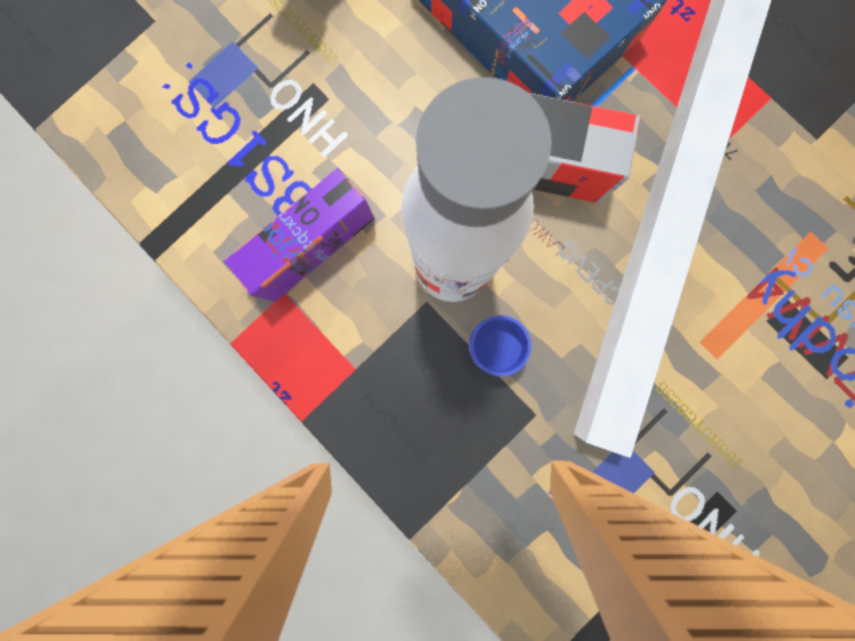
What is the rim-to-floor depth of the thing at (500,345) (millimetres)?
12 millimeters

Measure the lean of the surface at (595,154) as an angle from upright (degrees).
90°

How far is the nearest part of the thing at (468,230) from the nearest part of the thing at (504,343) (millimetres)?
14 millimeters

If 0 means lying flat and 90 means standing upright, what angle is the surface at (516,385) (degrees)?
0°

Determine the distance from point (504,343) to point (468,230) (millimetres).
111 millimeters

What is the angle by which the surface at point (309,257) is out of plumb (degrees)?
1°

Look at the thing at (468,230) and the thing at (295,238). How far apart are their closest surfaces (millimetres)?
30 millimeters

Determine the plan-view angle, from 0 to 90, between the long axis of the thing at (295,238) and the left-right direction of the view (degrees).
40°

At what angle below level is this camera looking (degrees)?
86°

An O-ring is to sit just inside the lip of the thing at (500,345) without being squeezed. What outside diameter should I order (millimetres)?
28 millimeters

